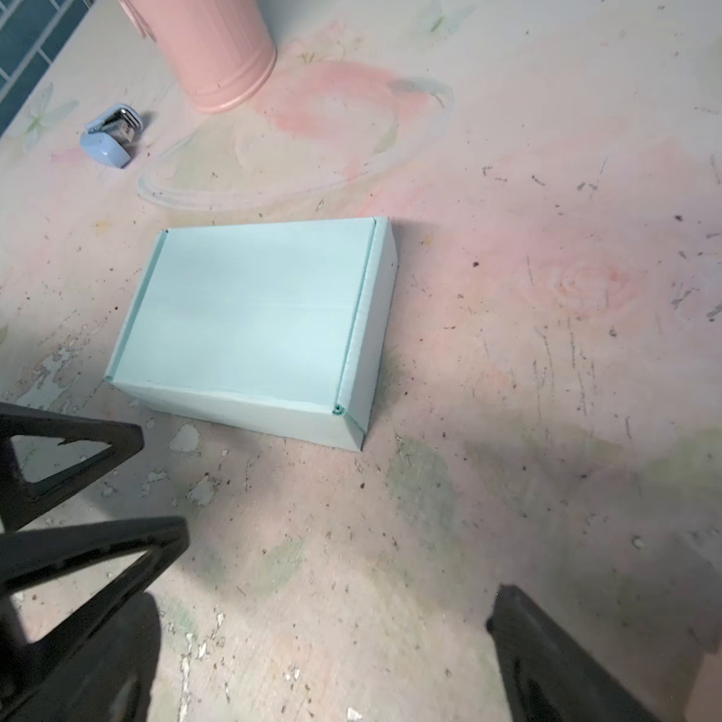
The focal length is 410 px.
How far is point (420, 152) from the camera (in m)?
0.273
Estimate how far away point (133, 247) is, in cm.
34.5
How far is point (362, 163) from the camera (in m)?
0.287
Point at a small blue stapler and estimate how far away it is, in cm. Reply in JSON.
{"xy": [111, 137], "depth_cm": 37.3}
